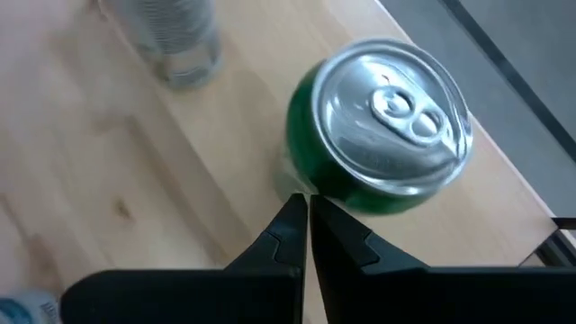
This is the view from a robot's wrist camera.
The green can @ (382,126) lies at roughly 4 inches from the camera.
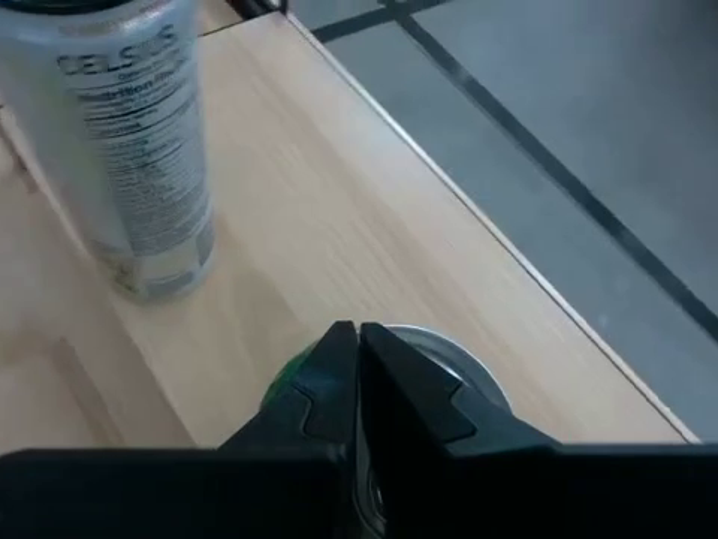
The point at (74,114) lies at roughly 4 inches from the camera.
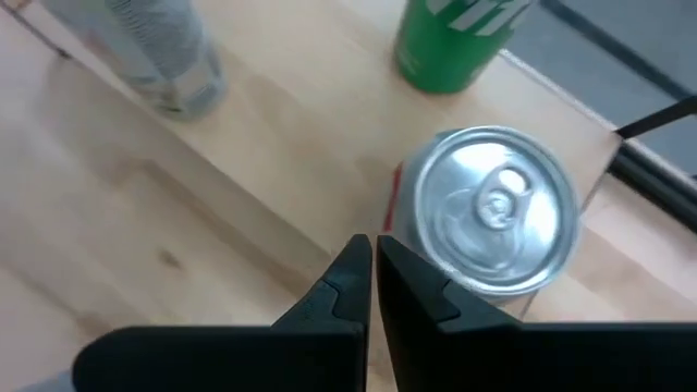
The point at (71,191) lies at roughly 11 inches from the camera.
